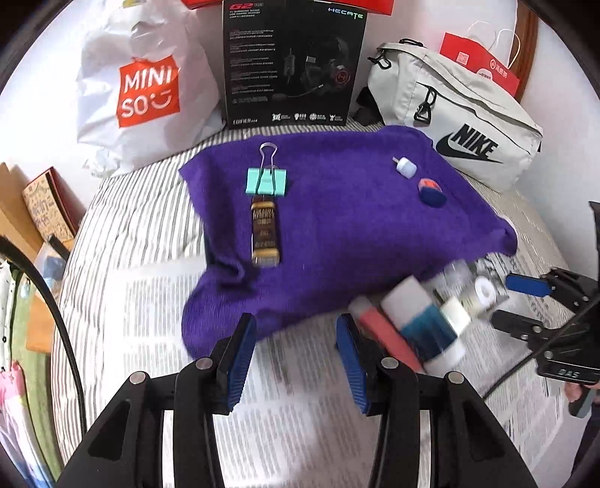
Q: Which side of the small cap at pixel <405, 166> is the midpoint between the small cap at pixel <405, 166> and the small bottle at pixel <265, 244>, left or right?
A: left
Q: Using column numbers that increase to the right, is the column of the small cap at pixel <405, 166> the bigger number compared with the small bottle at pixel <265, 244>?
A: yes
Q: If you pan a magnifier upward starting at the photo's bottom edge, which of the small bottle at pixel <265, 244> or the small cap at pixel <405, 166> does it pass over first?
A: the small bottle
